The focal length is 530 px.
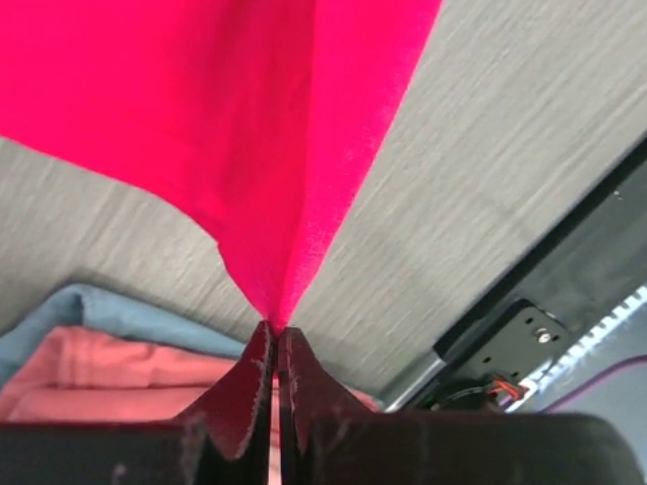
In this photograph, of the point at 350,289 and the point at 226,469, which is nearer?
the point at 226,469

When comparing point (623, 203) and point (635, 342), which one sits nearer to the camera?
point (623, 203)

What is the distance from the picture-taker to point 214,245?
257 mm

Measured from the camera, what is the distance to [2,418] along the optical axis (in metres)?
0.227

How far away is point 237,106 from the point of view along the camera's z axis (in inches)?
7.63

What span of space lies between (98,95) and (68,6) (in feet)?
0.099

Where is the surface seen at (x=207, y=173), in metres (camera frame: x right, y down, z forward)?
(-0.045, -0.027, 0.205)

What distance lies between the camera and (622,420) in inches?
20.43

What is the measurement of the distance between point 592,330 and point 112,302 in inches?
13.82

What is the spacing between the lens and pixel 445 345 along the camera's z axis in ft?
1.197

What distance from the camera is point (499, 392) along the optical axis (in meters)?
0.397

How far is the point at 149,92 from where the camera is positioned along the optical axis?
0.631ft

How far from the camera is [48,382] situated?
0.225m

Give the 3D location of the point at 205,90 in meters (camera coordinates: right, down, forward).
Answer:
(-0.044, -0.057, 0.196)

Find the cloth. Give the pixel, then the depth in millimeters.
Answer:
[197, 82], 195 millimeters

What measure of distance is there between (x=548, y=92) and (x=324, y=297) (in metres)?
0.159

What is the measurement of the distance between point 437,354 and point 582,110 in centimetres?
17.8

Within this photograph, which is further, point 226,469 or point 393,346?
point 393,346
